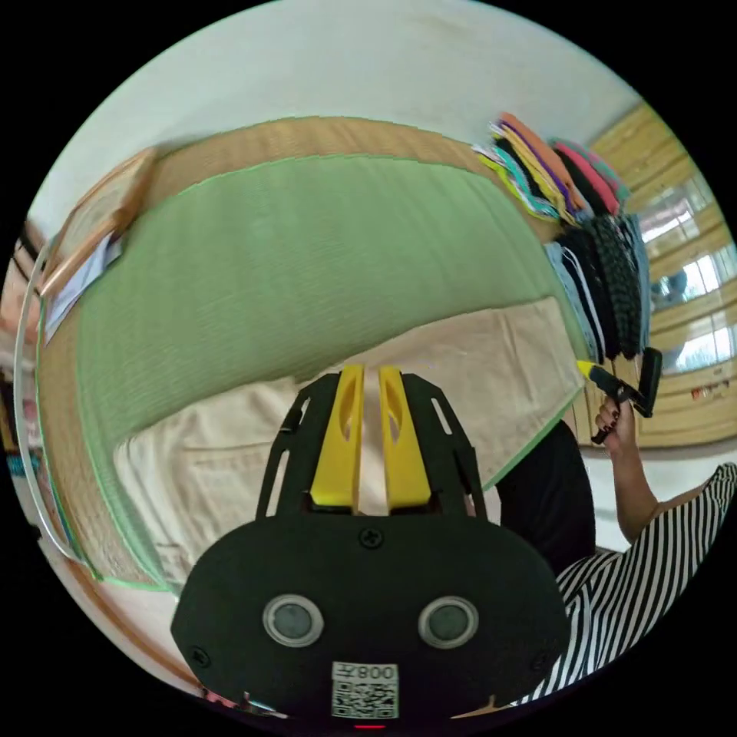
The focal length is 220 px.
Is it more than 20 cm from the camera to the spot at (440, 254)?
Yes
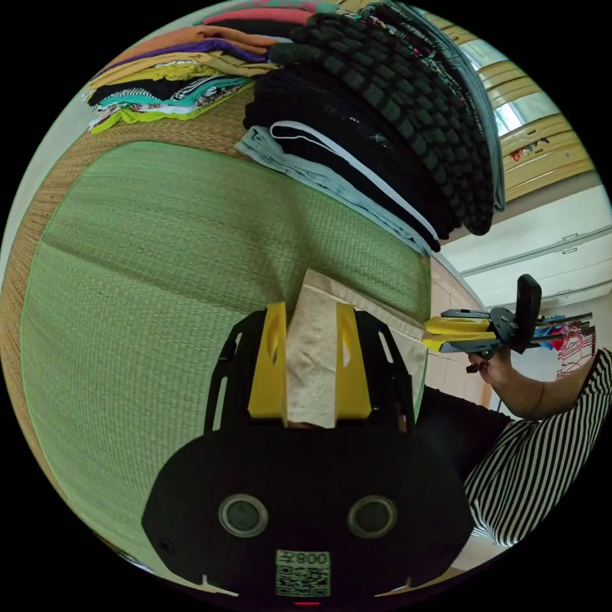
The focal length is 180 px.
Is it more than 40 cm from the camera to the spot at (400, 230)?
No
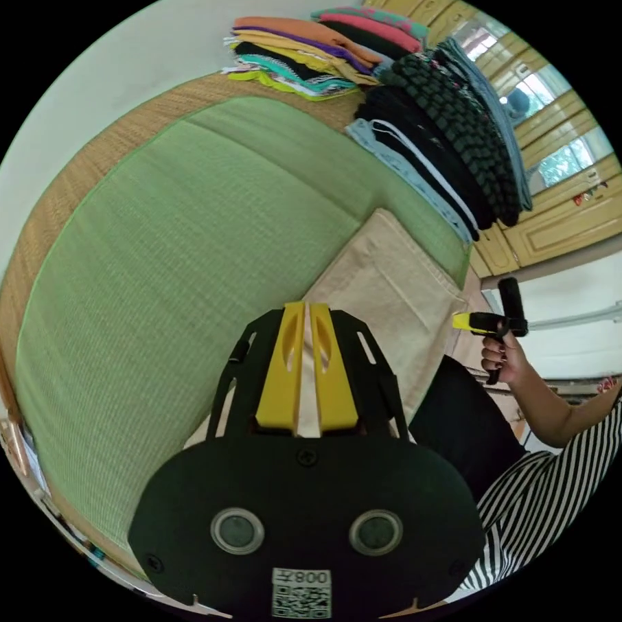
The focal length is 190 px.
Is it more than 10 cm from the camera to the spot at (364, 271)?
Yes
